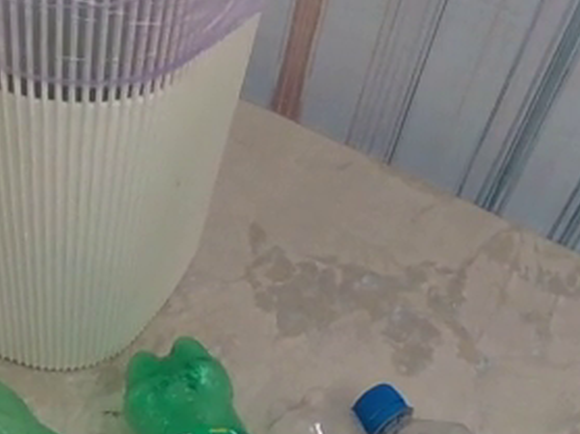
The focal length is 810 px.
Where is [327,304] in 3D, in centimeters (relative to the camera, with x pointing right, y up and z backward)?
(2.7, -6.3, -58.0)

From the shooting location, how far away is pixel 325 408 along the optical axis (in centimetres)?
46.7

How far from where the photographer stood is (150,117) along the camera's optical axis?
38.3cm

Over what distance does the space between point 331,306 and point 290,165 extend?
16.7 centimetres

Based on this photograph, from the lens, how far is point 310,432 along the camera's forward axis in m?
0.453

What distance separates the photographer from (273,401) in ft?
1.646

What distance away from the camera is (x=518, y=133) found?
74.3 cm

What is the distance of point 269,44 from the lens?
816 millimetres

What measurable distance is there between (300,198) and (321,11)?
20.2 centimetres

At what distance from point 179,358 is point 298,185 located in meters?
0.271

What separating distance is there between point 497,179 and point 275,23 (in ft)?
0.842

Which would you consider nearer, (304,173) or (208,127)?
(208,127)

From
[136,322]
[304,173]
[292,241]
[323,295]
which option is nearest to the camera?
[136,322]

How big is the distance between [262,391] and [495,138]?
1.206 feet

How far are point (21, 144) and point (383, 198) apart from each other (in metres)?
0.386

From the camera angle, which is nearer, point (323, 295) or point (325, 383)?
point (325, 383)

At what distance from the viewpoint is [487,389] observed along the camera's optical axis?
549 millimetres

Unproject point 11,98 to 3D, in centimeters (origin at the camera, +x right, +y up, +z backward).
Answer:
(-11.9, 5.0, -35.0)

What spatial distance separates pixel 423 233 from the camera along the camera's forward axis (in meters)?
0.668

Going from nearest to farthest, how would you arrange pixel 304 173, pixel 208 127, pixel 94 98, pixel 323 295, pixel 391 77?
pixel 94 98 < pixel 208 127 < pixel 323 295 < pixel 304 173 < pixel 391 77

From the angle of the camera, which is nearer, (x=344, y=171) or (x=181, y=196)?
(x=181, y=196)

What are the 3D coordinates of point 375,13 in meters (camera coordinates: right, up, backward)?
(0.075, 0.179, -0.751)

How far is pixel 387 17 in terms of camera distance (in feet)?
2.452
